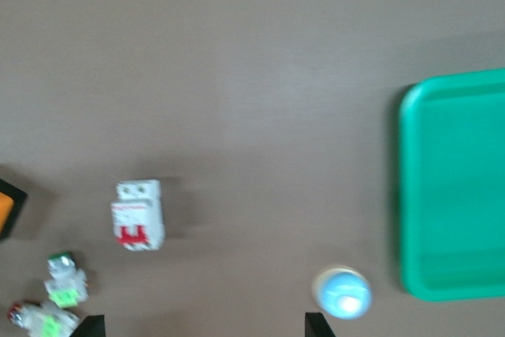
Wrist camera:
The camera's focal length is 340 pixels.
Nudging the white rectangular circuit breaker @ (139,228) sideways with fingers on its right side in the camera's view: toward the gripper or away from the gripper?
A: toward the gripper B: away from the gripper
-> B
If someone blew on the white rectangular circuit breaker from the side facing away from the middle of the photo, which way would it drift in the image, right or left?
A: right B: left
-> A
